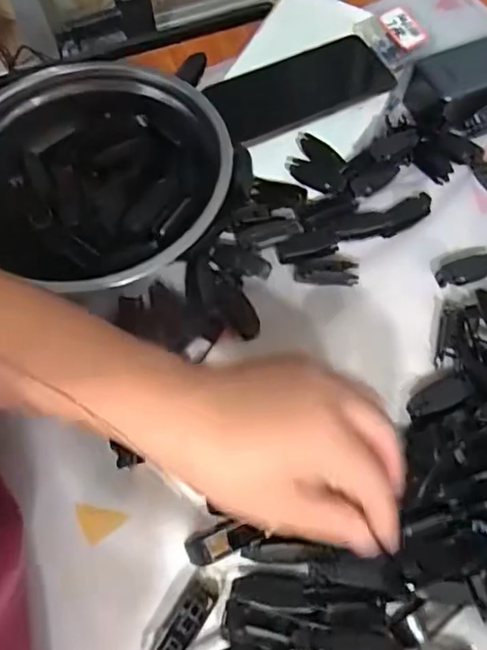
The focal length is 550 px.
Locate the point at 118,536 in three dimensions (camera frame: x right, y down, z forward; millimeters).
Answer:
(-73, 121, 360)

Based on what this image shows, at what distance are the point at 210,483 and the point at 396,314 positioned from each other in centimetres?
20.8

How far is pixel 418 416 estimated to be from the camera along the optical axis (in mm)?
375

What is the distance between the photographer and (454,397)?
0.370 m

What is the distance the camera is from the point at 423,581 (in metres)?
0.340

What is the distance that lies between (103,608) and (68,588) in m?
0.023

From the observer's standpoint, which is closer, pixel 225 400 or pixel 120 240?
pixel 225 400

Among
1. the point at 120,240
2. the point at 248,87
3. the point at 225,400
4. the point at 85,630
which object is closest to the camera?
the point at 225,400

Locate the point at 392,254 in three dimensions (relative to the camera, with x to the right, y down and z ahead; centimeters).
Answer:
(11.7, -5.6, 42.3)

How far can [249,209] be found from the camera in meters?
0.426

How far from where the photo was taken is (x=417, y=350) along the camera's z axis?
402 millimetres

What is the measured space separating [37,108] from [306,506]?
35.3 centimetres

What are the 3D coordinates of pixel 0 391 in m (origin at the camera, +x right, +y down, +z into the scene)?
(-0.116, 0.029, 0.282)

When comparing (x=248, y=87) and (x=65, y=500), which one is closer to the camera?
(x=65, y=500)

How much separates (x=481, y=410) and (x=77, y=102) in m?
0.380

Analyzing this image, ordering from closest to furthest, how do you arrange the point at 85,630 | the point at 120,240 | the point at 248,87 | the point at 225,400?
the point at 225,400 → the point at 85,630 → the point at 120,240 → the point at 248,87

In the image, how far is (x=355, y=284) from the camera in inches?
16.09

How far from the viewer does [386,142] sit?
0.436m

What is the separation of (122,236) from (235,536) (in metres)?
0.210

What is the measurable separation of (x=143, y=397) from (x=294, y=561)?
0.150 metres

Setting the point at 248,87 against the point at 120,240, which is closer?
the point at 120,240

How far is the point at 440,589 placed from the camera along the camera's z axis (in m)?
0.338

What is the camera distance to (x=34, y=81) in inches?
16.67
